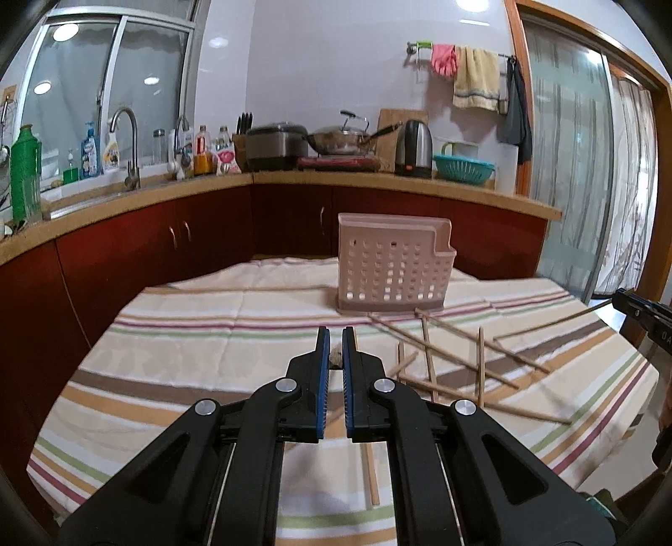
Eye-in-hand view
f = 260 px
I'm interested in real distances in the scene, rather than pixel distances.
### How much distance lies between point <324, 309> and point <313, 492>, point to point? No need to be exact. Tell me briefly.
Close to 29 cm.

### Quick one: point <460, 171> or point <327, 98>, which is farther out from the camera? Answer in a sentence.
It's point <327, 98>.

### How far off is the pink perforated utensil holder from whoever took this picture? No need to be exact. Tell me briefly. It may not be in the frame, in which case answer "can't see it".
About 37 cm.

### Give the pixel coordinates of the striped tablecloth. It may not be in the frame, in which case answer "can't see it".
<189, 336>

